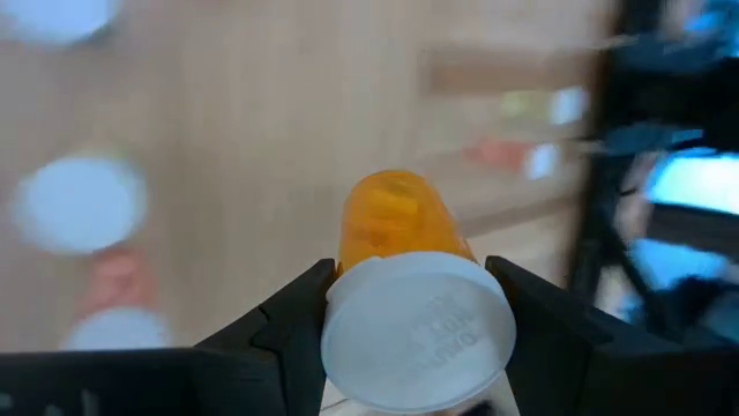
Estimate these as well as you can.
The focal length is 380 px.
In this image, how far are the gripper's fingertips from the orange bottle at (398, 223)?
The orange bottle at (398, 223) is 1.9 centimeters away.
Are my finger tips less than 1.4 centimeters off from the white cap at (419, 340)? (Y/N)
N.
